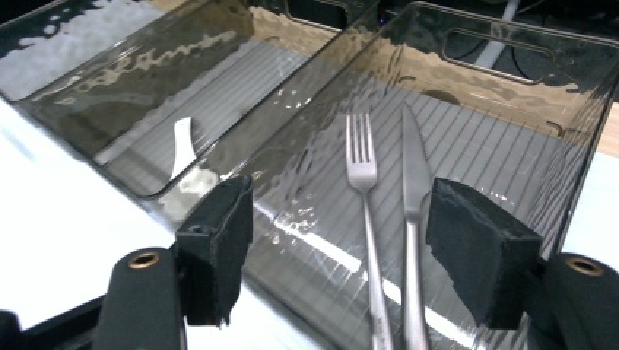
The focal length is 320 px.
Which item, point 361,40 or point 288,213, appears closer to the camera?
point 288,213

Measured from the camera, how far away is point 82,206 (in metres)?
0.274

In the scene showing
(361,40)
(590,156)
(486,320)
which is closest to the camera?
(486,320)

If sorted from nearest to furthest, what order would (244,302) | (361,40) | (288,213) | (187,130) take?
(244,302) → (288,213) → (361,40) → (187,130)

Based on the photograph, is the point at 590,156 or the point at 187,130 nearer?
the point at 590,156

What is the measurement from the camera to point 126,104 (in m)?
0.307

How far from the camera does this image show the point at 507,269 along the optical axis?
0.067m

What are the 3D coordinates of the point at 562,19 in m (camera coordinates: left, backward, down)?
(-1.183, -1.470, -0.725)

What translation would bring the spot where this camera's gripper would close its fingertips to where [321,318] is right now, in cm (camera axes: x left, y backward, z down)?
(0.1, -8.8, 8.4)

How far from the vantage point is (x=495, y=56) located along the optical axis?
0.842ft

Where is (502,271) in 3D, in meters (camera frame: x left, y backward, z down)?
(-0.042, -0.068, 0.021)

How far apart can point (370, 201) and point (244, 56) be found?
0.817 feet

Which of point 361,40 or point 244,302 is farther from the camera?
point 361,40

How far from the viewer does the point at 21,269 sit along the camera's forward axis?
0.245 meters

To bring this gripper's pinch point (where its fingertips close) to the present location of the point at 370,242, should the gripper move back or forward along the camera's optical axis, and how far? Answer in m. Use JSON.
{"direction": "forward", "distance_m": 0.108}

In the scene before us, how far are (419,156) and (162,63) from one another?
0.263 metres

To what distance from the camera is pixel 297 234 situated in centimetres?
23.4

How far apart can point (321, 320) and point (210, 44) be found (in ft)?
1.000

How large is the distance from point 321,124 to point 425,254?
0.117m

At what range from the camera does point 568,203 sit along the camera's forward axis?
14.7 centimetres

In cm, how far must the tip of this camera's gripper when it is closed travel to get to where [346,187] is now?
14.1

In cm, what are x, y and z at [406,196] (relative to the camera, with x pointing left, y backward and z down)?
(-7.4, -24.1, 1.6)

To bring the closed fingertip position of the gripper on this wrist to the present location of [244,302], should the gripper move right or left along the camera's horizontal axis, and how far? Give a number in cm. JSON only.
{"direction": "left", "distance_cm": 5.1}

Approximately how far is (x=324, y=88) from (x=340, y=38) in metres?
0.061

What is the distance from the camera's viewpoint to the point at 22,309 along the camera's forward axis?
22.5 cm

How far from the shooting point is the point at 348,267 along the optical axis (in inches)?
8.49

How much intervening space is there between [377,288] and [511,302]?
141mm
